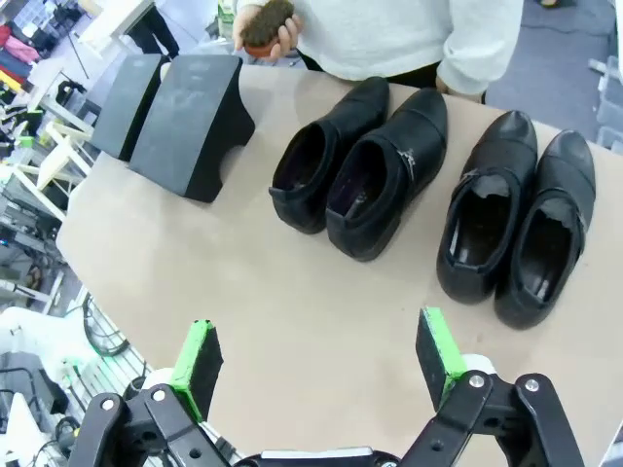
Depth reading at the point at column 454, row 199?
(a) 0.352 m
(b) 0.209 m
a
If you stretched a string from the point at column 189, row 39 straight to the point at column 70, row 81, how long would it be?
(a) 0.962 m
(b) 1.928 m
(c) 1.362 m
c
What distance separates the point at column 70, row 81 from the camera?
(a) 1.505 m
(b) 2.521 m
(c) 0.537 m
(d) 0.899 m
b
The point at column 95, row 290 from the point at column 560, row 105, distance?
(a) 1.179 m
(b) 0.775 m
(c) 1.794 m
c
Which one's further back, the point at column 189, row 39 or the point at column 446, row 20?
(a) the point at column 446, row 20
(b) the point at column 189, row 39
b
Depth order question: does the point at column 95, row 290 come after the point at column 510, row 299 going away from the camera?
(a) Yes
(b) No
a
